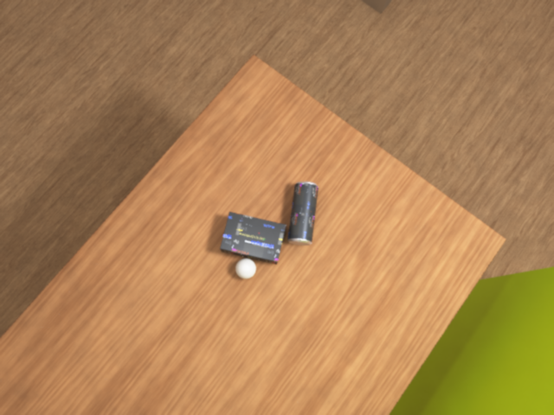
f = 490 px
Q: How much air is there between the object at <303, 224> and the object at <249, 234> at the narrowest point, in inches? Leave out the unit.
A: 0.3
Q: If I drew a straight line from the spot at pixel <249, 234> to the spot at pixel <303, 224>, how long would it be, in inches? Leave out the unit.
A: 4.6
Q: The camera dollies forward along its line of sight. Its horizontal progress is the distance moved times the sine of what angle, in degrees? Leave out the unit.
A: 13
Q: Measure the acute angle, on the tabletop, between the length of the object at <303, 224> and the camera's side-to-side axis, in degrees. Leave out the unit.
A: 82
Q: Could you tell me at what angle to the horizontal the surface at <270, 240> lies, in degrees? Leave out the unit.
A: 0
